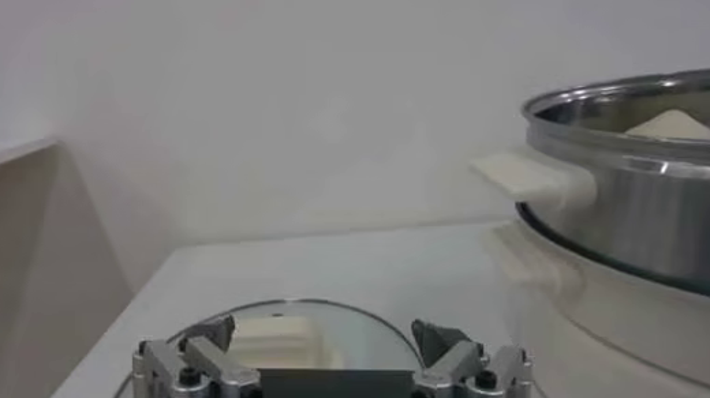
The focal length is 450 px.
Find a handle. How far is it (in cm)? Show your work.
Pixel: (538, 179)
Edges: (471, 163), (595, 190)
Apparent size = √((595 − 471)² + (190 − 163)²) = 127 px
Real size ≈ 8.0 cm
Depth = focal length × real size / apparent size = 450 × 8.0 / 127 = 28.3 cm
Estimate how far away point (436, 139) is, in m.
0.630
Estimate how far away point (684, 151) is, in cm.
20.2
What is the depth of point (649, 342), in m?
0.246
